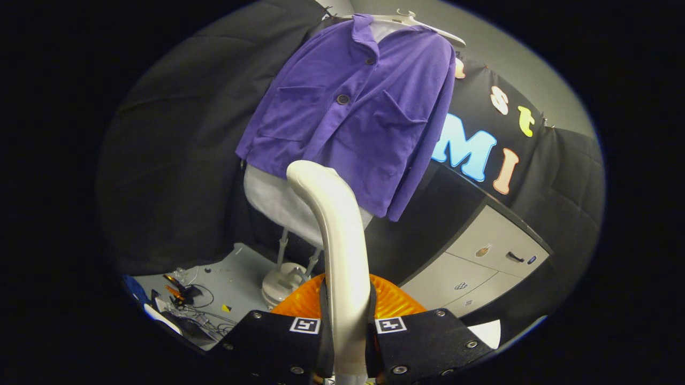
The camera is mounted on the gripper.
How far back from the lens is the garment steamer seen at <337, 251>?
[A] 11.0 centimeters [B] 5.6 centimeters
[A]
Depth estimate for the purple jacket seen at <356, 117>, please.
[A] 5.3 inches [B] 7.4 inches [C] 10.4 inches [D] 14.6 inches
[C]
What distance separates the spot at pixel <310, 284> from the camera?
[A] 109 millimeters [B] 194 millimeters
[A]
